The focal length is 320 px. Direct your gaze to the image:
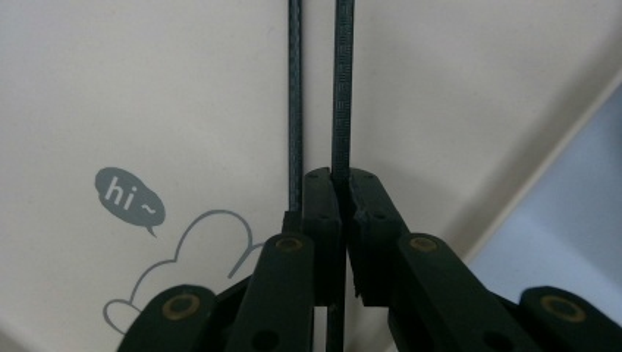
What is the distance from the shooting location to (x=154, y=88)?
0.12 meters

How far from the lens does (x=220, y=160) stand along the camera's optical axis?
12.3 centimetres

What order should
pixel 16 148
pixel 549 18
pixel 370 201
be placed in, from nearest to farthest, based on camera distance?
pixel 370 201
pixel 549 18
pixel 16 148

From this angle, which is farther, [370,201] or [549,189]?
[549,189]

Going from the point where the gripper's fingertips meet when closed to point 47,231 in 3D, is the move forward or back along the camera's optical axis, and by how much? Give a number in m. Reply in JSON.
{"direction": "forward", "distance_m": 0.020}

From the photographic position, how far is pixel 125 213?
0.422ft

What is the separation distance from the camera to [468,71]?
0.370 feet

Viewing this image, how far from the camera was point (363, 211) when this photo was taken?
0.08 m

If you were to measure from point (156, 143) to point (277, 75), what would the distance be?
5.5 centimetres

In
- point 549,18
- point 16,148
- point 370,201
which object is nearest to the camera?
point 370,201

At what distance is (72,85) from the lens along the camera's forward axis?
12.5cm

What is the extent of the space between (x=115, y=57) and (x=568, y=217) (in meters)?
0.18

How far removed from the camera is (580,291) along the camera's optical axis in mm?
119

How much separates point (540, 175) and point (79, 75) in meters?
0.18

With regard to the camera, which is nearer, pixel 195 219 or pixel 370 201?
pixel 370 201

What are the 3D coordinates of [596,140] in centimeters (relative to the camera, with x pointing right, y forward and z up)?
(10.2, 11.3, 1.3)

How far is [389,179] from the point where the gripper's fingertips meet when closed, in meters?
0.02

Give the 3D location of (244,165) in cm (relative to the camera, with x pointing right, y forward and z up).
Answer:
(-2.5, 12.3, 0.4)

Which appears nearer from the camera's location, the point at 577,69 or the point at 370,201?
the point at 370,201

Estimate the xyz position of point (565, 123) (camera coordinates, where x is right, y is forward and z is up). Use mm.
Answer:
(92, 114, 19)

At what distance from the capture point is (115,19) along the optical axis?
122 mm

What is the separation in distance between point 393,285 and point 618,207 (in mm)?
101

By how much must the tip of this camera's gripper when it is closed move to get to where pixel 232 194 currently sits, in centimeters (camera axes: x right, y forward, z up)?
(-3.9, 1.2, -0.1)

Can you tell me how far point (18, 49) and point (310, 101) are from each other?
0.12m

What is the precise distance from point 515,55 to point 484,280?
0.08 meters

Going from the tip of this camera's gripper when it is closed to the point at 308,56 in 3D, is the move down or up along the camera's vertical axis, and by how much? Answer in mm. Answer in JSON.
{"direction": "up", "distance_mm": 50}

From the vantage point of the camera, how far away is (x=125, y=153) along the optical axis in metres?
0.13
